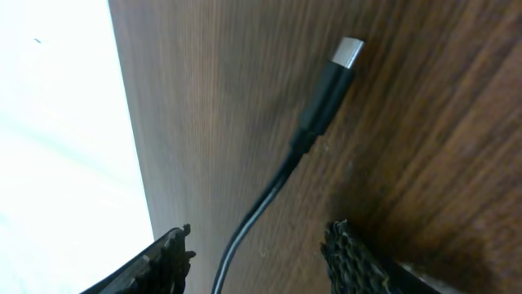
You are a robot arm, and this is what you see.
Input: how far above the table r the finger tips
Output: 26 mm.
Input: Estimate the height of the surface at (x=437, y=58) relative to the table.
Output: 0 mm.
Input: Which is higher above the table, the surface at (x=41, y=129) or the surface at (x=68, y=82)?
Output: The surface at (x=41, y=129).
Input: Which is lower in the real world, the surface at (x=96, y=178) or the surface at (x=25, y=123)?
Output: The surface at (x=96, y=178).
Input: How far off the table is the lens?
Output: 69 mm.
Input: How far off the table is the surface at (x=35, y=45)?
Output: 56 mm.
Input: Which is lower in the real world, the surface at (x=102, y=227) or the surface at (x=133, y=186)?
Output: The surface at (x=133, y=186).
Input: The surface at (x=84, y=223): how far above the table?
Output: 74 mm.
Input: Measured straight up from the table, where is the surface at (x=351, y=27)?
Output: 0 mm.
